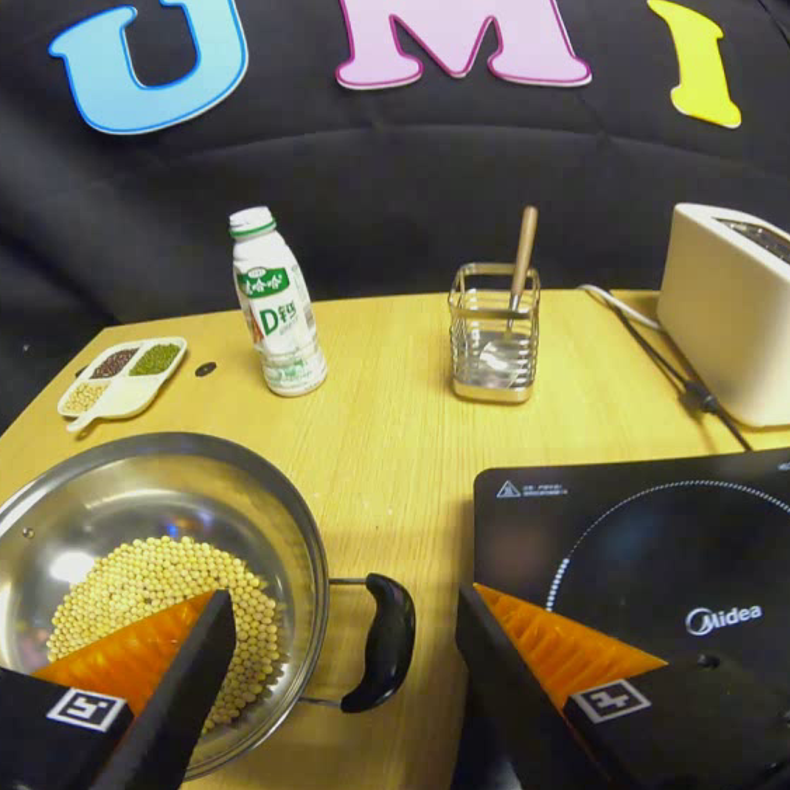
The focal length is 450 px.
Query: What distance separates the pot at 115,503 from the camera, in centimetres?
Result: 33.5 cm
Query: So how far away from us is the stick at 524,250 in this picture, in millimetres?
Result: 392 mm
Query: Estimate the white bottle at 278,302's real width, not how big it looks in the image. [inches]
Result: 2.6 in
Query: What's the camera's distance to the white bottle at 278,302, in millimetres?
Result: 405 mm
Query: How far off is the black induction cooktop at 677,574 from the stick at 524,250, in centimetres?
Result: 35.0 cm
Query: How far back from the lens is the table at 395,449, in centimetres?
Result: 39.6 cm
